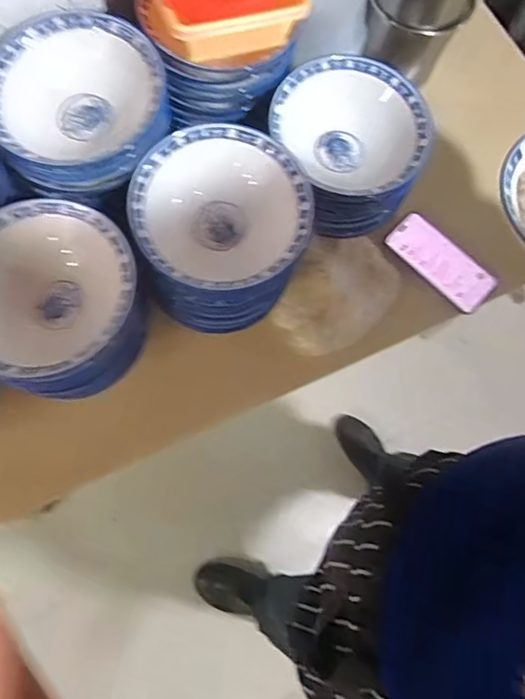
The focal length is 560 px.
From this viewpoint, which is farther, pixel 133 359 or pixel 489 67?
pixel 489 67

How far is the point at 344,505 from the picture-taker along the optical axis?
1.542 m

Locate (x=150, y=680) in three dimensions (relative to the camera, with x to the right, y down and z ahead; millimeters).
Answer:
(-270, 771, 1399)

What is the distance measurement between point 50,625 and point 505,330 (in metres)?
1.290

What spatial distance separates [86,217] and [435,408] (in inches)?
45.37

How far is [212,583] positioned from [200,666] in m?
0.194

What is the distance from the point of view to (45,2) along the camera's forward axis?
0.572 metres

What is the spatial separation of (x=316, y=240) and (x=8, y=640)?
616 mm

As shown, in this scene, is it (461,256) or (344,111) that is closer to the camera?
(344,111)

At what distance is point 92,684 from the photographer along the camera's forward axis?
53.33 inches

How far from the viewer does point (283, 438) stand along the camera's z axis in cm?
158.0

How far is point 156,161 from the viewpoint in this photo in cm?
59.9

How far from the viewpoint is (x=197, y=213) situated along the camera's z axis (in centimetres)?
64.6

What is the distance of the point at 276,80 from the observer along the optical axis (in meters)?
0.684

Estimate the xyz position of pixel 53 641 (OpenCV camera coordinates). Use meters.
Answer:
(-0.494, 0.679, 1.359)

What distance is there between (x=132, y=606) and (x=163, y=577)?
98 millimetres

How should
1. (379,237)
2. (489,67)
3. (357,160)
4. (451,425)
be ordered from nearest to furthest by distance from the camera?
(357,160) → (379,237) → (489,67) → (451,425)

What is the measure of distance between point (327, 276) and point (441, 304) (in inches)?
7.06

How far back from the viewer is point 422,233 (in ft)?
2.882

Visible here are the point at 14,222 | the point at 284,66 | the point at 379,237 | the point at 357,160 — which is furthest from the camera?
the point at 379,237

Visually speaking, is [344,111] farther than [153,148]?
Yes

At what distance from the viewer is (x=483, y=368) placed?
1447mm

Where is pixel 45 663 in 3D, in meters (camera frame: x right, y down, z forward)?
(-0.501, 0.713, 1.334)
